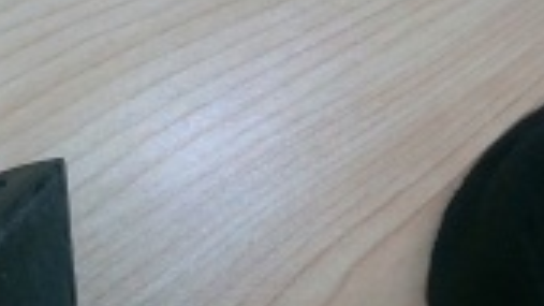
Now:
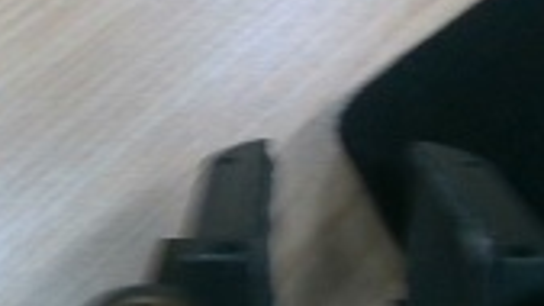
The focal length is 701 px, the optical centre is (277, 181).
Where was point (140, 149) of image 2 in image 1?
out of view
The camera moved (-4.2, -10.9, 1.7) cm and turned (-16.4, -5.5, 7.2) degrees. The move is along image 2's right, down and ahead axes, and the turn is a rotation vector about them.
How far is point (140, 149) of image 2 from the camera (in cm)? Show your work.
In image 1: out of view, so can't triangulate
Estimated depth ≈ 13.3 cm
